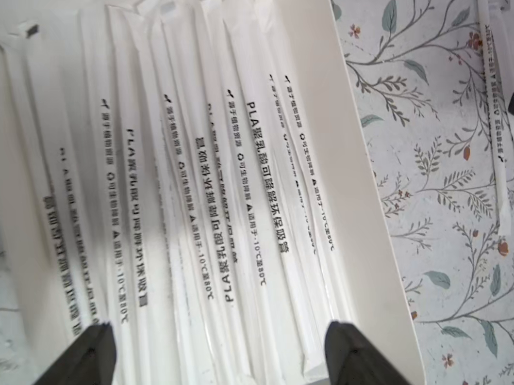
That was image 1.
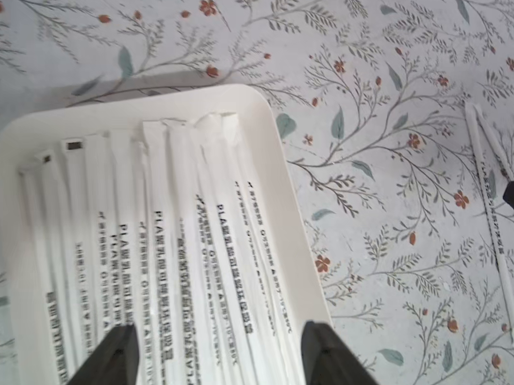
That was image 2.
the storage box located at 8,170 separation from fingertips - 180 mm
